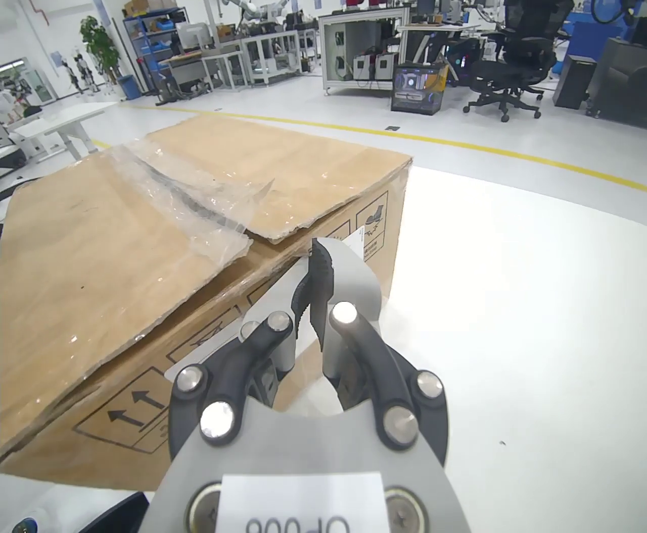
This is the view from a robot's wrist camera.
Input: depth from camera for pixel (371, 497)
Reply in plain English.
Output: In this image, the depth of pixel (371, 497) is roughly 0.05 m.
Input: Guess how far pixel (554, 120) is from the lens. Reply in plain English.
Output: The distance from the camera to pixel (554, 120) is 2.09 m.
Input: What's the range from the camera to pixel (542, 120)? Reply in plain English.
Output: Pixel (542, 120) is at a depth of 2.09 m.
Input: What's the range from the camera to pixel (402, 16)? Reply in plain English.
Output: Measured from the camera, pixel (402, 16) is 2.36 m away.
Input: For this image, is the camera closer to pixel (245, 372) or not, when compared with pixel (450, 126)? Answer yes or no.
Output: yes
